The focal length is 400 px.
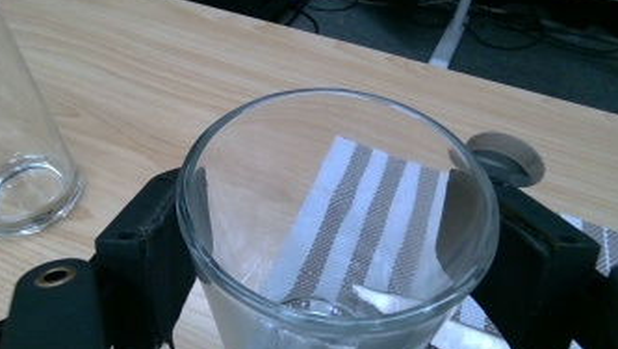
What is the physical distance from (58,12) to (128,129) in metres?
0.19

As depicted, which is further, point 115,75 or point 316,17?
point 316,17

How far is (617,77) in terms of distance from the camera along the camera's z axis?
151.1 centimetres

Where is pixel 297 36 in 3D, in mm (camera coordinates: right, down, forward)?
(-10, -120, 353)

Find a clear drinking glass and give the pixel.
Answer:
[270,329]

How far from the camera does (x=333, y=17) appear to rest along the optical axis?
1663 mm

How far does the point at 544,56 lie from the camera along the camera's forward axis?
1.57 meters

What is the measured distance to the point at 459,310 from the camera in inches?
7.57

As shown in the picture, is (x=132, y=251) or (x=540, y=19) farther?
(x=540, y=19)

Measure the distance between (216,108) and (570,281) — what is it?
248 mm

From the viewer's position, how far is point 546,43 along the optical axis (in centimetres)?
163.3

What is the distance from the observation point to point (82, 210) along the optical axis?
0.22 metres

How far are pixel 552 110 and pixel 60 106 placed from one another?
1.164ft

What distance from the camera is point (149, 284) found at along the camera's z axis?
0.07m

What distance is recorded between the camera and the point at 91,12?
1.189ft

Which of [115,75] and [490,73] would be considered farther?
[490,73]

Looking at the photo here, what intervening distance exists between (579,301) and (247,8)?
1.52 m

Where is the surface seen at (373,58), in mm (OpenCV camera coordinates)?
(53, -95, 336)
